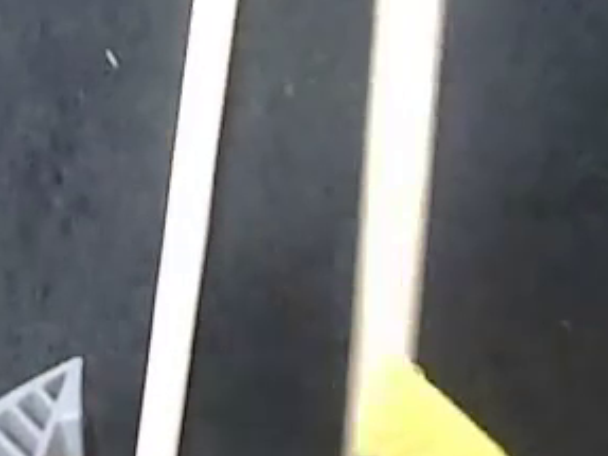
**Question:** How far is the surface at (x=221, y=113) from me, looking through this camera (cm)?
**Answer:** 13 centimetres

**Question:** Compute the depth of the surface at (x=354, y=172) in camera coordinates. Answer in cm.
**Answer:** 13 centimetres

**Question:** Need depth of the surface at (x=543, y=353) from the camera. Answer in cm.
**Answer:** 13 centimetres

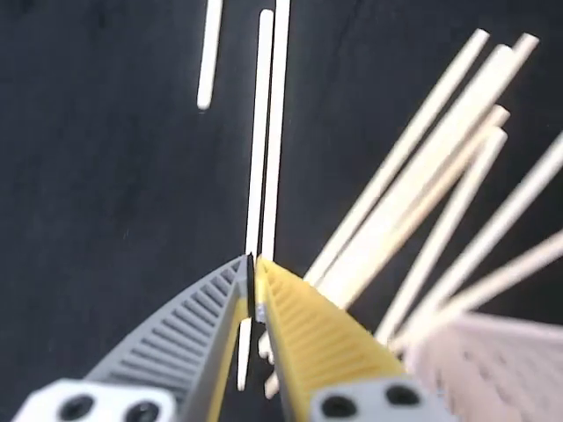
**Question:** How far is the surface at (x=364, y=147) from me, looking through this camera (cm)?
**Answer:** 19 centimetres

**Question:** Compute the depth of the surface at (x=113, y=295) in camera coordinates. Answer in cm.
**Answer:** 21 centimetres

**Question:** Need depth of the surface at (x=20, y=83) from the camera. Answer in cm.
**Answer:** 18 centimetres

